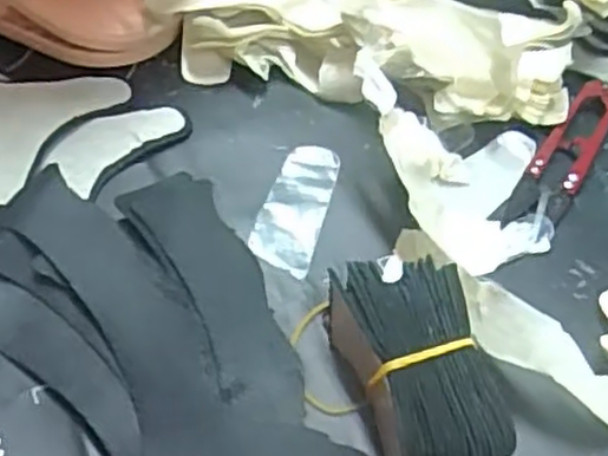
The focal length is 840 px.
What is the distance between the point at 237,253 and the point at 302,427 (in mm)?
85

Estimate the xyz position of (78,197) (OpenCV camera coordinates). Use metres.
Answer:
(-0.093, -0.012, 0.346)

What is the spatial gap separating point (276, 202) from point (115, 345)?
3.75 inches

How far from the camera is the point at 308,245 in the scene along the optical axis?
347mm

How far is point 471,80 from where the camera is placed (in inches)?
14.45

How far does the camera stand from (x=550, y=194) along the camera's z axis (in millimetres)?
362

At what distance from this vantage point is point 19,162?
365mm

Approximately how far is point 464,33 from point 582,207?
91 millimetres

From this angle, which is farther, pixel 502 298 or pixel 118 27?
pixel 118 27

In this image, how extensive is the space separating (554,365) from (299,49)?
0.203m

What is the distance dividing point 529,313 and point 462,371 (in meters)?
0.034

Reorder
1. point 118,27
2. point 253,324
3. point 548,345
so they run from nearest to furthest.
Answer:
point 548,345, point 253,324, point 118,27

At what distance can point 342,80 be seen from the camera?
0.389 metres

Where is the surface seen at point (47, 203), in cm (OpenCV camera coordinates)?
(-10.5, -1.0, 34.4)

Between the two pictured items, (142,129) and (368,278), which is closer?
(368,278)

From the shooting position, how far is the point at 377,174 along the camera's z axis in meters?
0.363

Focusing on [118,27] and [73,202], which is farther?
[118,27]

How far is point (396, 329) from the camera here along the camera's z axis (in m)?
0.283

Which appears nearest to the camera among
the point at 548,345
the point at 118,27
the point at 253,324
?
the point at 548,345

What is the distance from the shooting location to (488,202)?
364 millimetres

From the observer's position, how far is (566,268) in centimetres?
33.9

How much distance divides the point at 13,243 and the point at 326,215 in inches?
5.00

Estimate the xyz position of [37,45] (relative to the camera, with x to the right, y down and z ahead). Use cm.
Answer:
(-13.2, -9.0, 41.7)
